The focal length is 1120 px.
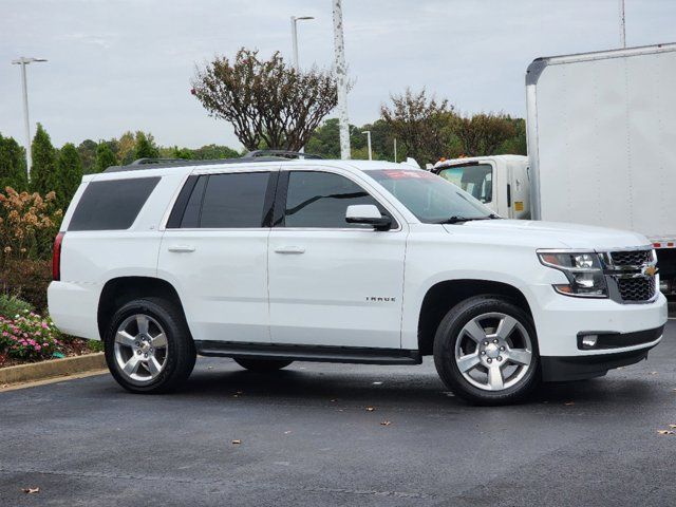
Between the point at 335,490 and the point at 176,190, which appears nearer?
the point at 335,490

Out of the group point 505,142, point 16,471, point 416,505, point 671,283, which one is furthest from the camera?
point 505,142

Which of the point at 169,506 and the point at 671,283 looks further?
the point at 671,283

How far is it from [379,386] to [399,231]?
1925mm

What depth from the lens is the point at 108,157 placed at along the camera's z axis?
3108 cm

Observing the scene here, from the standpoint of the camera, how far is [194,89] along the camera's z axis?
35.3 metres

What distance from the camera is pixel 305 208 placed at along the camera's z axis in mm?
9406

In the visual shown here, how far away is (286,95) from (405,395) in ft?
84.1

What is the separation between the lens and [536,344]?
8469mm

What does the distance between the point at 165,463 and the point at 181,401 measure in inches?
103

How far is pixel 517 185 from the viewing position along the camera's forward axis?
56.0 feet

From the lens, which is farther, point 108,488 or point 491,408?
point 491,408

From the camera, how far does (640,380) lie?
31.7ft

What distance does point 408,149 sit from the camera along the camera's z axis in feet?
173

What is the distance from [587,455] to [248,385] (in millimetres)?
4527

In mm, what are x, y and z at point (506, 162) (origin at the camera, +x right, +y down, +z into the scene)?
(2535, -1375, 16875)

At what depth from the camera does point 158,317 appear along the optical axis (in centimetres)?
982

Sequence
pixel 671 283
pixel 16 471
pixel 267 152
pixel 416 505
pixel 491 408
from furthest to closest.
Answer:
pixel 671 283 > pixel 267 152 > pixel 491 408 > pixel 16 471 > pixel 416 505

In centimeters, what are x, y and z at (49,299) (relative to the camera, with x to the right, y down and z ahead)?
(-271, 43, 1053)

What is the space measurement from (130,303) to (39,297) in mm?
5321

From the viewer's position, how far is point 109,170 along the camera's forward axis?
10.5m

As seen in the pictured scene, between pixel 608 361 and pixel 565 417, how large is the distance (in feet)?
2.04

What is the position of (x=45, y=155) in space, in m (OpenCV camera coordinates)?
(-8.04, -2.69, 30.88)
